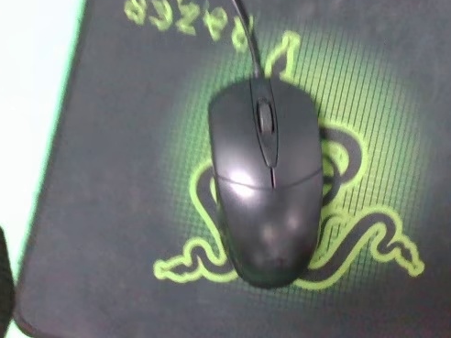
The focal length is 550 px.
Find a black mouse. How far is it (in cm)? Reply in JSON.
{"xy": [262, 117], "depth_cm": 28.8}
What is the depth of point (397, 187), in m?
0.32
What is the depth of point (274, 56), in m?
0.32
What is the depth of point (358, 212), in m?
0.32
